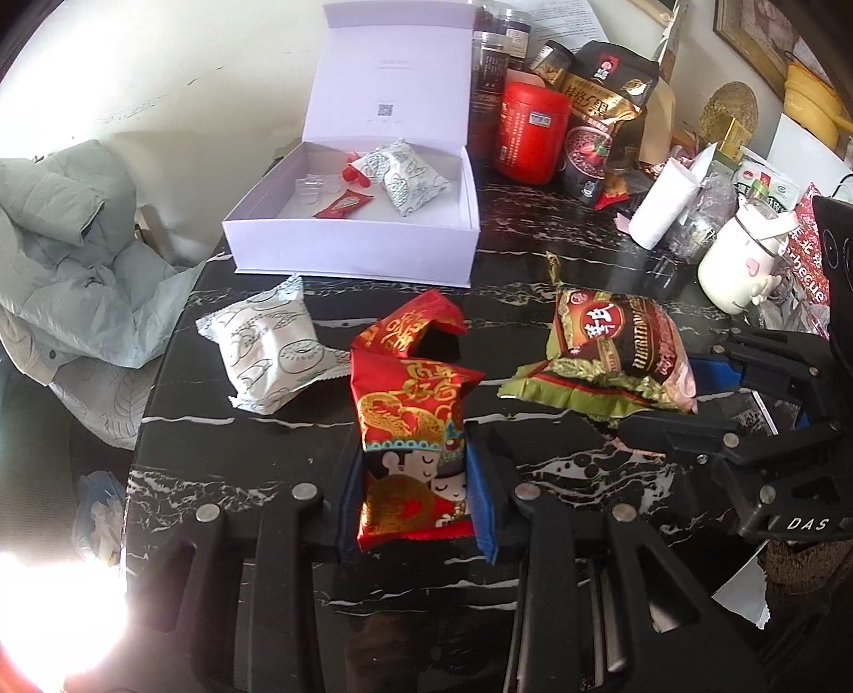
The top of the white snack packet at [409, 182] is 63mm above the tabletop.
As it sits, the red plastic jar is 145mm tall.
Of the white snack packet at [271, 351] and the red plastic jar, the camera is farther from the red plastic jar.
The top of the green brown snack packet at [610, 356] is 120mm above the tabletop.
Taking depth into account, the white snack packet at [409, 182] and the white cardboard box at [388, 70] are 209mm apart.
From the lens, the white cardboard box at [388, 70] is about 344mm away.
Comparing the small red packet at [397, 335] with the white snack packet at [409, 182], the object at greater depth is the white snack packet.
